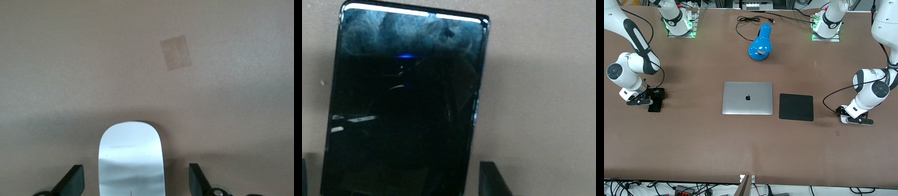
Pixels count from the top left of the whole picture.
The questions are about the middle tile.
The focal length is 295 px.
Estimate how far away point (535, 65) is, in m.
0.148
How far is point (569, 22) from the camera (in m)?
0.146
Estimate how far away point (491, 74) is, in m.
0.149
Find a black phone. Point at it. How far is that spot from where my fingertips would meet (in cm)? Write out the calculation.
Where the fingertips would meet: pixel (395, 168), depth ≈ 16.4 cm
Black phone: pixel (406, 121), depth ≈ 14.2 cm
Ahead = object depth - fingertip depth = 14.2 - 16.4 = -2.2 cm
Right of the fingertips ≈ 0.7 cm
Down from the fingertips ≈ -3.1 cm
Straight-line distance = sqrt(ahead^2 + right^2 + down^2) = sqrt((-2.2)^2 + 0.7^2 + (-3.1)^2) = 3.9 cm
